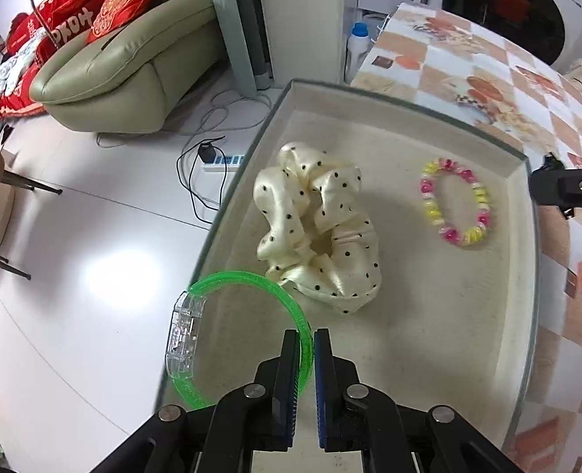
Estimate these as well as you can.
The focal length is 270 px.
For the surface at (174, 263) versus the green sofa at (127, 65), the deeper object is the surface at (174, 263).
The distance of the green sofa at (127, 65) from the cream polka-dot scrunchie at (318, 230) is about 0.75 m.
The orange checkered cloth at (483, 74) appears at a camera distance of 0.25 m.
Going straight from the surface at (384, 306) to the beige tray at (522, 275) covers 0.11 m.
